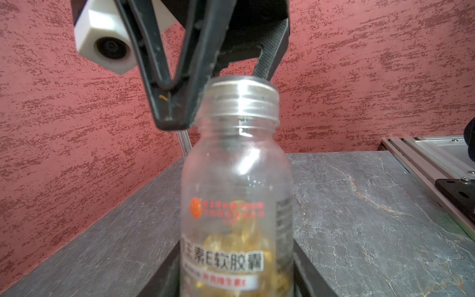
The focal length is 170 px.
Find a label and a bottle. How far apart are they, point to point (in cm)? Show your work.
Label: at (228, 282), depth ≈ 5.4 cm
Bottle: at (236, 243), depth ≈ 5.5 cm
Difference across the image ≈ 1.2 cm
Depth difference = 5.5 - 5.4 = 0.1 cm
Straight-line distance = √(difference across the image² + depth difference²) = √(1.2² + 0.1²) = 1.2 cm
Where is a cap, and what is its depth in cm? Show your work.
Position in the image: (236, 95)
Edges: (237, 115), (238, 75)
Apparent size = √((238 - 237)² + (115 - 75)²) = 40 px
Physical size ≈ 1.4 cm
Depth = focal length · physical size / apparent size = 170 · 1.4 / 40 = 5.9 cm
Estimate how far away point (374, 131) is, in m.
0.504
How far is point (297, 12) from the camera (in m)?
0.462
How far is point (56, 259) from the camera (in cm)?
34.4
